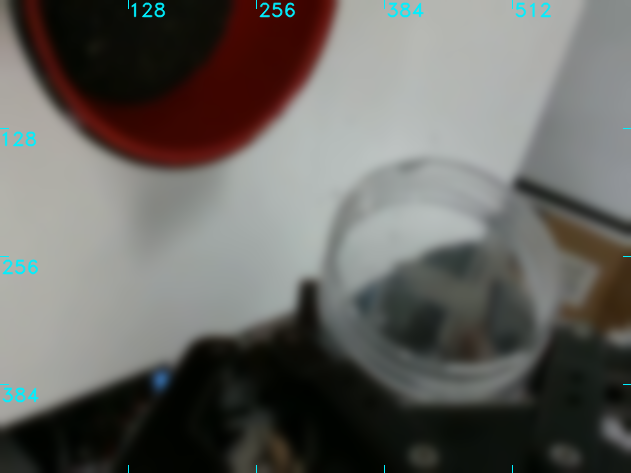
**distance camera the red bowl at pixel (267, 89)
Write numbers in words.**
two hundred eighty-eight millimetres

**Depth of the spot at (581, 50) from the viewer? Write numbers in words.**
nine hundred eighty-seven millimetres

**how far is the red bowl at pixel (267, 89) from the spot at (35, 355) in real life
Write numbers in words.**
one hundred eighty-four millimetres

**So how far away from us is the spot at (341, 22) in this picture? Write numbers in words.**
three hundred eighty-seven millimetres

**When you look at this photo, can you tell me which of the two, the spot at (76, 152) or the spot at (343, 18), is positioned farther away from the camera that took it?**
the spot at (343, 18)

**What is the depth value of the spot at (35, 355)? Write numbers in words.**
three hundred sixteen millimetres

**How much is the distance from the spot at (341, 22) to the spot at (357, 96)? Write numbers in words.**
sixty-one millimetres

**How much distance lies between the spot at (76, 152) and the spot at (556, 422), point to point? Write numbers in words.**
two hundred forty-five millimetres

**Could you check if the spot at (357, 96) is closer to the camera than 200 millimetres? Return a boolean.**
false

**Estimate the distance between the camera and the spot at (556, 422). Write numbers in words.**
one hundred eight millimetres

